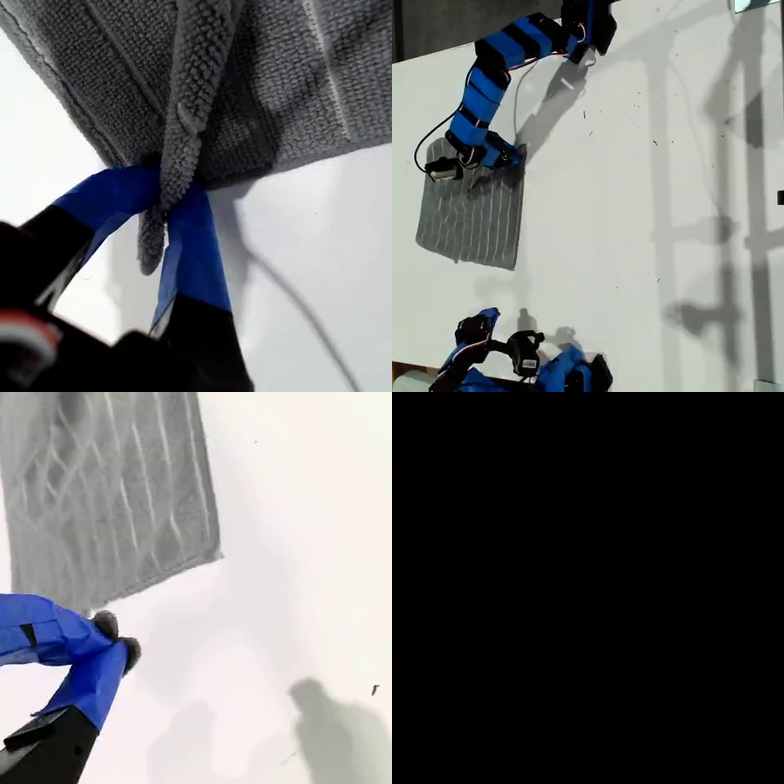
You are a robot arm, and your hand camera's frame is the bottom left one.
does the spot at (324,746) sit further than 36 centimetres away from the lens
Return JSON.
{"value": false}

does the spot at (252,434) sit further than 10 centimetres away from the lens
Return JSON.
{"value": true}

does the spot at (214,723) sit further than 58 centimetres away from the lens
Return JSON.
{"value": false}

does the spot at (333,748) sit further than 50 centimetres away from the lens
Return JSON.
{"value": false}

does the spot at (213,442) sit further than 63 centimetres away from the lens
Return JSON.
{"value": false}

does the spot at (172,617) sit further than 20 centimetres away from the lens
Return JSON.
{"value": true}

